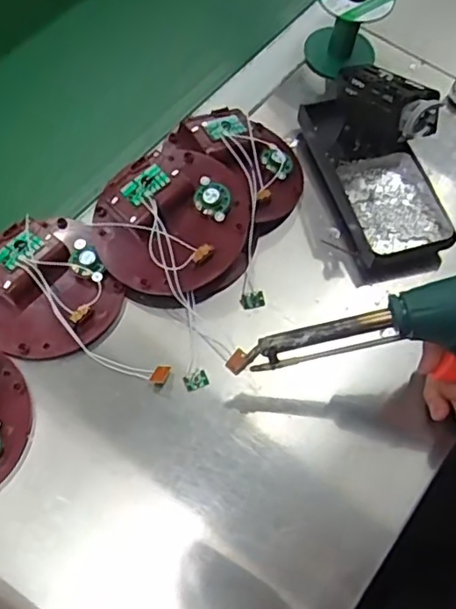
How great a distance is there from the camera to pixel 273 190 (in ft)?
1.638

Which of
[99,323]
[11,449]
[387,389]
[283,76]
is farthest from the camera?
[283,76]

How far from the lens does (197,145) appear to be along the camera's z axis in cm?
48.9

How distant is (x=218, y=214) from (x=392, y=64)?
287 millimetres

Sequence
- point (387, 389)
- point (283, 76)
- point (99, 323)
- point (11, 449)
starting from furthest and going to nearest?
point (283, 76)
point (387, 389)
point (99, 323)
point (11, 449)

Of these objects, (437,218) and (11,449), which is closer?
(11,449)

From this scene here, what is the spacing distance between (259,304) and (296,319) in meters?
0.032

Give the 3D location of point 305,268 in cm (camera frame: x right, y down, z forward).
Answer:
(6.4, -3.0, 49.6)

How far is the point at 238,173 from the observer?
0.488 metres

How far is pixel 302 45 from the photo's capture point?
606mm

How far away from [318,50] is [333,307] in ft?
0.953

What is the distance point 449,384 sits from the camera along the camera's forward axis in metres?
0.405

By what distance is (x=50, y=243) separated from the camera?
46.2 centimetres

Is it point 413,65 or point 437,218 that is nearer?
point 437,218

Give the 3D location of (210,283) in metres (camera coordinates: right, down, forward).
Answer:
(-0.013, -0.016, 0.456)

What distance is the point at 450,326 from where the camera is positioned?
1.174 ft

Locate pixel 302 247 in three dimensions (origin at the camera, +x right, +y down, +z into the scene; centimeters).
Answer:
(6.2, -4.7, 50.2)

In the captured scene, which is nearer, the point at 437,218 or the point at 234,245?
the point at 234,245

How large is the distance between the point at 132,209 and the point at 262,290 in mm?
120

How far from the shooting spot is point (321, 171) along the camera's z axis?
52.0cm

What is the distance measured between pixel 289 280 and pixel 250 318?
0.153 ft

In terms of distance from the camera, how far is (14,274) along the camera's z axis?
0.447 metres

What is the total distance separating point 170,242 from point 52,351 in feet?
0.393
